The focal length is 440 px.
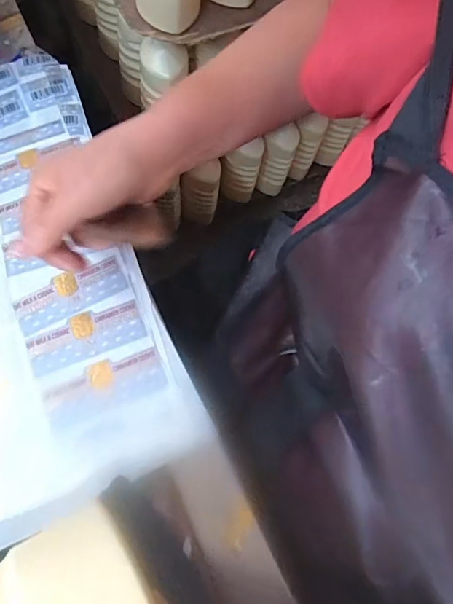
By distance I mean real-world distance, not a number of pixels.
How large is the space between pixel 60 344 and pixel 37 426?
6.1 cm

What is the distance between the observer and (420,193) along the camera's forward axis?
21.1cm

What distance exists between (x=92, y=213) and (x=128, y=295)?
118mm

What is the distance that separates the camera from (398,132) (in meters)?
0.214

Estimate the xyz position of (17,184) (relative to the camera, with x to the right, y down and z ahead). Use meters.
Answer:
(-0.200, -0.113, 0.392)

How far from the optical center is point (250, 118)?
1.047 feet

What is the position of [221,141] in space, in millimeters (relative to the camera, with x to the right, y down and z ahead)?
(-4, -120, 318)

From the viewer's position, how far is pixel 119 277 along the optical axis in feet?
1.238

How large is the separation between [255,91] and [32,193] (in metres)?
0.172

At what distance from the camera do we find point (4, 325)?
354mm

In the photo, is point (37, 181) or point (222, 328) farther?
point (222, 328)

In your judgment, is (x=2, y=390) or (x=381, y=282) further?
(x=2, y=390)

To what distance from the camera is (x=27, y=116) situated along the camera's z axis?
412 mm

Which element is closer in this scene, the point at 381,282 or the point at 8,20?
the point at 381,282

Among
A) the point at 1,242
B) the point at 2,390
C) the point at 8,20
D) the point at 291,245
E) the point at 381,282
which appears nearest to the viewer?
the point at 381,282

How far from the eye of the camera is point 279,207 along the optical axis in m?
1.155

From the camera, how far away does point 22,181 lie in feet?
1.289

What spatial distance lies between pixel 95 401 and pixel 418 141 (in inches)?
10.91

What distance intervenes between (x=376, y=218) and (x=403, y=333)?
0.055 m

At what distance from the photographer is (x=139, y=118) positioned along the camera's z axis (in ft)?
0.891

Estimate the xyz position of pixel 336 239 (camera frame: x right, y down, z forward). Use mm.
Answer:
(58, -36, 248)

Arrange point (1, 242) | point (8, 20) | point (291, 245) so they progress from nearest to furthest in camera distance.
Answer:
point (291, 245), point (1, 242), point (8, 20)

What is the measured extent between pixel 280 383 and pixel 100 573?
0.559ft
